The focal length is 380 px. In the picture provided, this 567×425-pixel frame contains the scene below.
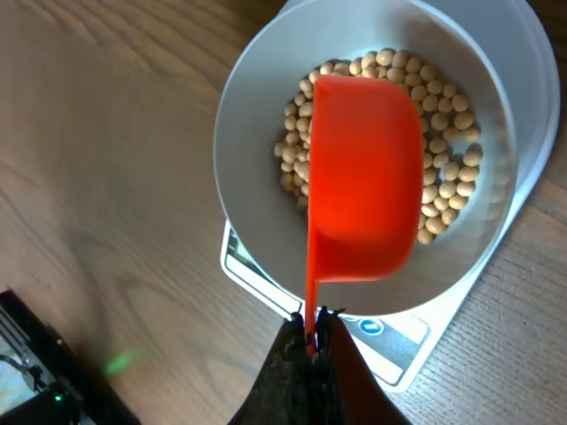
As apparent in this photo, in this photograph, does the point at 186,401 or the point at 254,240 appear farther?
the point at 186,401

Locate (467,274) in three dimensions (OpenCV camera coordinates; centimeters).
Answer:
(5.9, 2.0, 12.0)

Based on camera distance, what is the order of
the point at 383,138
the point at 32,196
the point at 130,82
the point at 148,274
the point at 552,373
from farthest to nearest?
1. the point at 32,196
2. the point at 148,274
3. the point at 130,82
4. the point at 552,373
5. the point at 383,138

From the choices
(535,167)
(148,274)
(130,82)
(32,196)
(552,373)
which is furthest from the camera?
(32,196)

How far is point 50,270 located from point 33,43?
25.8 centimetres

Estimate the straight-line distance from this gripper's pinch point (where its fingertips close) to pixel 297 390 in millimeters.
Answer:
29

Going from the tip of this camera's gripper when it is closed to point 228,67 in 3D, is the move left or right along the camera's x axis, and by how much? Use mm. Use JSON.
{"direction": "left", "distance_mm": 41}

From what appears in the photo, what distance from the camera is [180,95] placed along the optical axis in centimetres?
29.3

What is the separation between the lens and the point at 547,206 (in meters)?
0.174

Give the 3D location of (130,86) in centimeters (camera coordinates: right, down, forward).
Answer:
(-12.7, -10.5, 32.3)

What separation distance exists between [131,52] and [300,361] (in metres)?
0.313

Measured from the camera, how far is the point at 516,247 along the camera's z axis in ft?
0.609

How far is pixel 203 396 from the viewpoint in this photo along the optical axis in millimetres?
358

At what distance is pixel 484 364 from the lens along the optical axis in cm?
20.7

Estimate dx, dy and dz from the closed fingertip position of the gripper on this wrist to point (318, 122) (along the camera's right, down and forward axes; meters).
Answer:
(0.005, -0.058, 0.007)

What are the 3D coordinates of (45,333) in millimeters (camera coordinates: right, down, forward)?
(-310, 158, 512)

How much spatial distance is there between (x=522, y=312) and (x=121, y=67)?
0.339m

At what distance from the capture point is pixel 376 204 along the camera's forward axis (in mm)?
100

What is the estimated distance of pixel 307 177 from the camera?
17.9 centimetres

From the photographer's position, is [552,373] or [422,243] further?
[552,373]

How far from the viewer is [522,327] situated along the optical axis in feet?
0.630

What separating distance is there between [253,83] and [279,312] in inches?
6.26

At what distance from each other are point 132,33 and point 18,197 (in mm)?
297

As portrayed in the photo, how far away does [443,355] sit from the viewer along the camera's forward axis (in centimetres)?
21.9

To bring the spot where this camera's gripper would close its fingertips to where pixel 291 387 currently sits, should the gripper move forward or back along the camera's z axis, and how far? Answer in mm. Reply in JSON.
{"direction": "back", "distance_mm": 28}

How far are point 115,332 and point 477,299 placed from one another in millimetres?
371

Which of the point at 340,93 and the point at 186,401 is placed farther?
the point at 186,401
